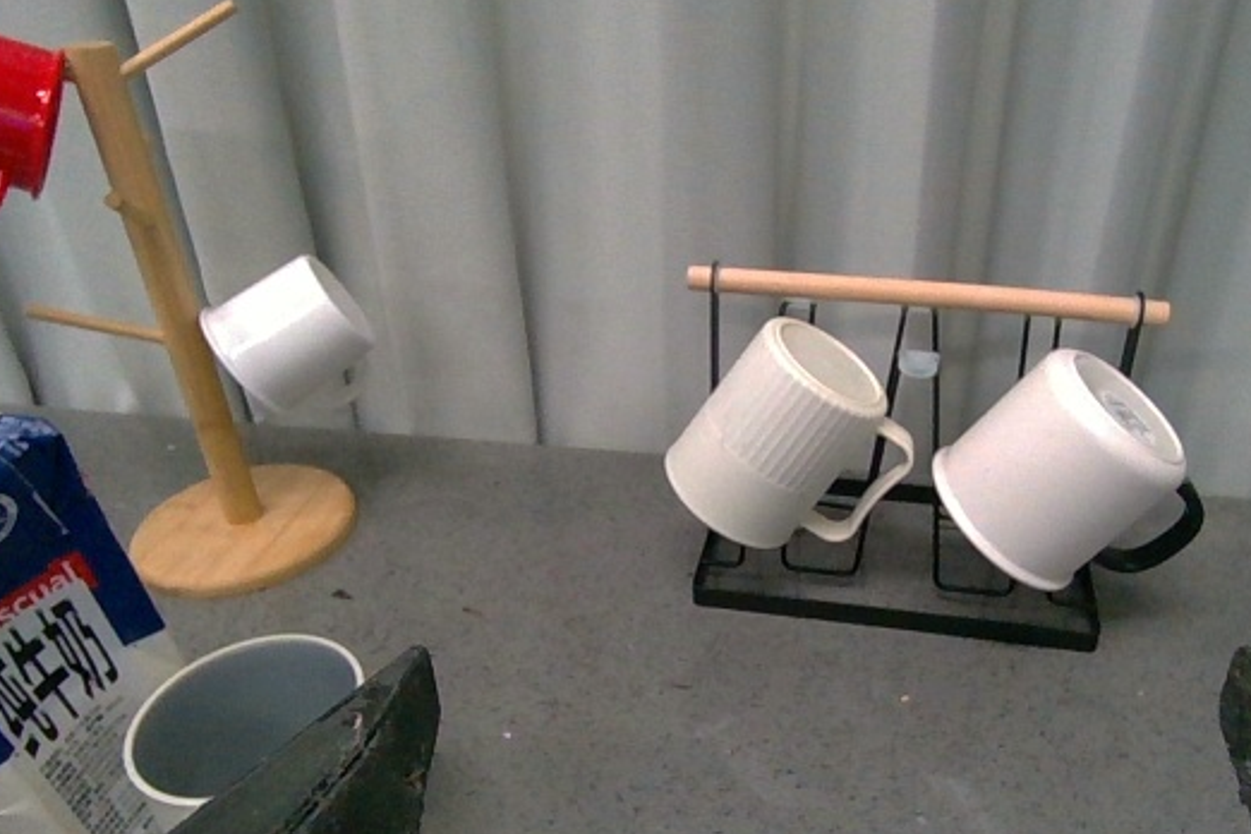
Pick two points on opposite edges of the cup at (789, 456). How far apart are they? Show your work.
Physical size ~ 11.4 cm
Edges: (727, 535), (864, 363)
Apparent size = sqrt((864 - 727)**2 + (535 - 363)**2) = 220 px
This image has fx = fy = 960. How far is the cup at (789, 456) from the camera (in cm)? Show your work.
Distance = focal length * physical size / apparent size = 960 * 11.4 / 220 = 49.7 cm
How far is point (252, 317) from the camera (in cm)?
52.1
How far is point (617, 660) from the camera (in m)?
0.505
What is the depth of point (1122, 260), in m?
0.588
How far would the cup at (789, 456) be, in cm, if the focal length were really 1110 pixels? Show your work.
Distance = focal length * physical size / apparent size = 1110 * 11.4 / 220 = 57.5 cm
